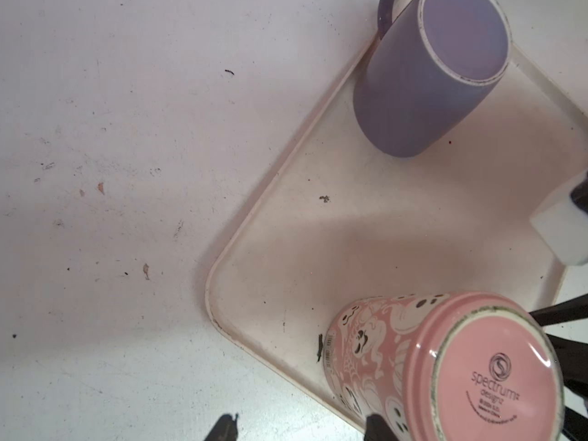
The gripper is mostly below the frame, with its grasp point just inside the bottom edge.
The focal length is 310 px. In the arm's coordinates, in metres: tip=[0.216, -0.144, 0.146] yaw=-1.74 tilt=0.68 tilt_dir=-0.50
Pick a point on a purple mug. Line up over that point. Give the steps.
Purple mug: pixel (429, 82)
Where the gripper would land: (249, 368)
Offset right in the picture ≈ 0.103 m
Offset up in the picture ≈ 0.174 m
Picture right, in the arm's axes = (cos(yaw), sin(yaw)) = (cos(-1.74), sin(-1.74)) = (-0.168, -0.986)
Picture up, in the arm's axes = (-sin(yaw), cos(yaw)) = (0.986, -0.168)
Move = offset right · picture right + offset up · picture up = 0.103 · (-0.168, -0.986) + 0.174 · (0.986, -0.168) = (0.154, -0.131) m
Target = tip + move = (0.216, -0.144) + (0.154, -0.131) = (0.370, -0.275) m
Distance to move = √(0.154² + (-0.131)²) = 0.202 m
Lined up before moving (within 0.02 m)? 0.202 ≥ 0.02, so no
